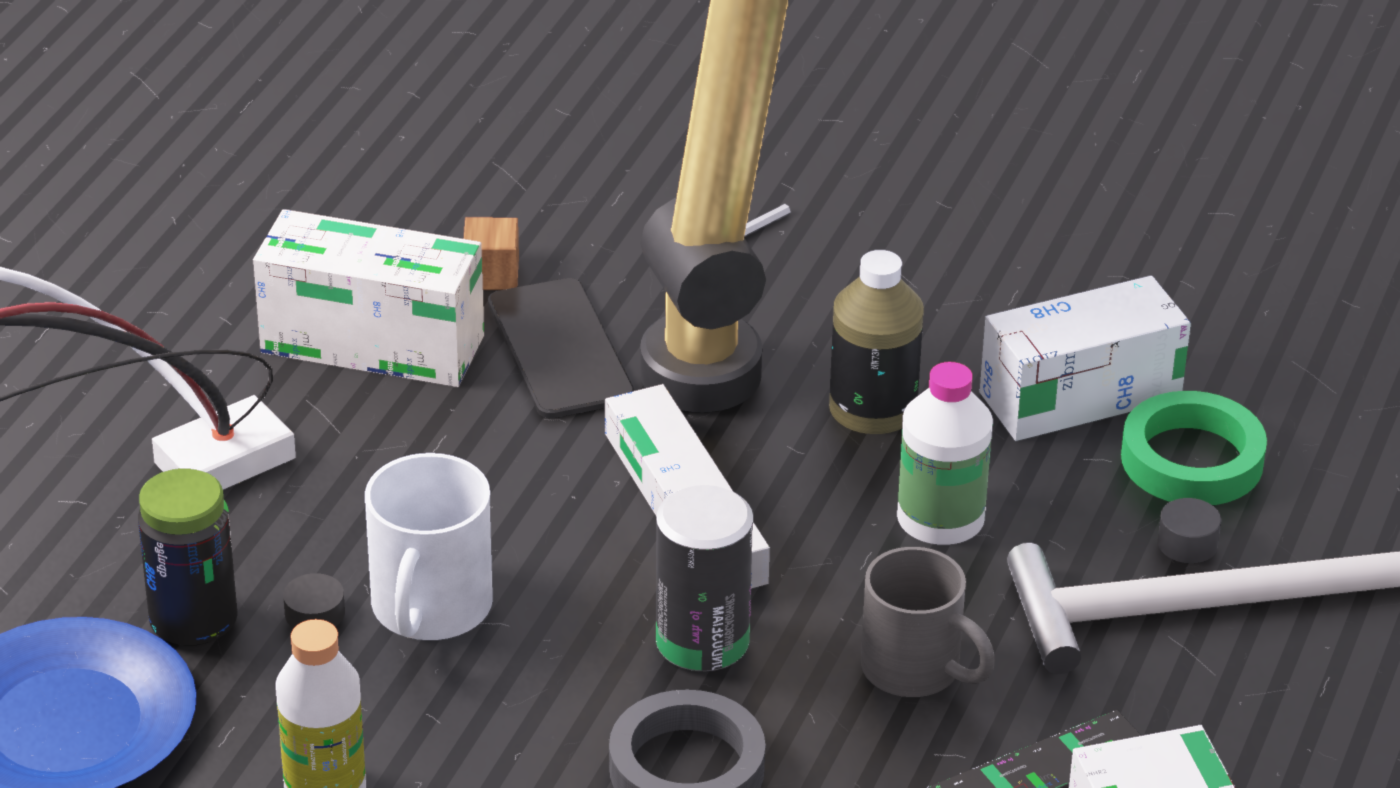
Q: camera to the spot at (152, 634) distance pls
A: approx. 2.54 metres
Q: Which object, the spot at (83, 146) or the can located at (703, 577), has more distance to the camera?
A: the spot at (83, 146)
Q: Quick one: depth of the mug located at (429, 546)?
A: approx. 2.51 metres
